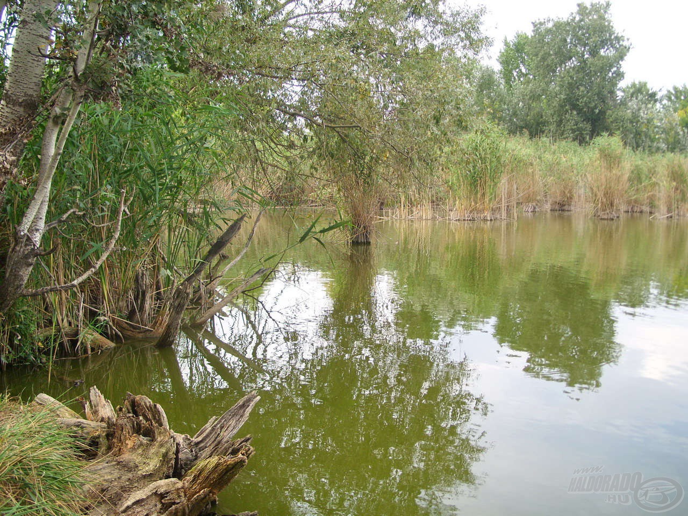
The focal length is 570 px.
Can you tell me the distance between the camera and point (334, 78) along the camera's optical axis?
545cm

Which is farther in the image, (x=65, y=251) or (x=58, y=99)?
(x=65, y=251)

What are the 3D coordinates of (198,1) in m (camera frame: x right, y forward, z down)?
(-0.93, 3.61, -1.63)

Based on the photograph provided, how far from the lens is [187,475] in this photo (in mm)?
2195

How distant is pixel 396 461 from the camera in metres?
2.92

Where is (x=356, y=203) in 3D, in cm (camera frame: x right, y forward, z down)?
(22, 1004, -96)

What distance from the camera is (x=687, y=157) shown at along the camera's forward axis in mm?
19250

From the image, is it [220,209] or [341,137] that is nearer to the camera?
[220,209]

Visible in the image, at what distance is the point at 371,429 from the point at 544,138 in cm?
2017

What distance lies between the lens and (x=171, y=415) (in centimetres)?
337

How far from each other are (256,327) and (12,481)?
3436mm

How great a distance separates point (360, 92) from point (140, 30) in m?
3.11

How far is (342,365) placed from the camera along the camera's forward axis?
14.0 feet

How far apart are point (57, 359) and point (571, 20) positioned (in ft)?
125

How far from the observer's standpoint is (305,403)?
3564 mm

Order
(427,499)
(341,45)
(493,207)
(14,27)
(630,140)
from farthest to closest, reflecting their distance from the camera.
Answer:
(630,140) → (493,207) → (341,45) → (14,27) → (427,499)

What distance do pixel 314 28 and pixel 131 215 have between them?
3.53 m

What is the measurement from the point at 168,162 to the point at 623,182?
1792 centimetres

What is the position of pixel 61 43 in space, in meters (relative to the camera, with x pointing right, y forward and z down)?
(-1.40, 2.81, -1.06)

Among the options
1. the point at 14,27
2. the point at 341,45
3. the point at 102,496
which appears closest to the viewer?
the point at 102,496

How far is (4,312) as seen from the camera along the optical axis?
3348mm

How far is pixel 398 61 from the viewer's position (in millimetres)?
6426

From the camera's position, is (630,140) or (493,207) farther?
(630,140)
